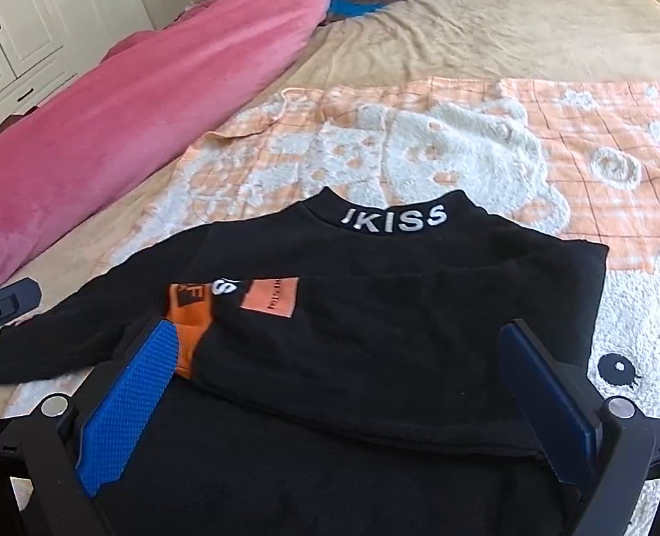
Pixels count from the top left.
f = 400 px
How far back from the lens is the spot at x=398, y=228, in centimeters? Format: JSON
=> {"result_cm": 34.0}
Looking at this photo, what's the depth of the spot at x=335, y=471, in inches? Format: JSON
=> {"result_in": 9.0}
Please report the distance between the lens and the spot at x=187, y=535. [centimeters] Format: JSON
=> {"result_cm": 21.2}
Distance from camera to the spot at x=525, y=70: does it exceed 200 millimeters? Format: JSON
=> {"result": true}
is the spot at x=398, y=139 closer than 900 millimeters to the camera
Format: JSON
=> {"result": true}
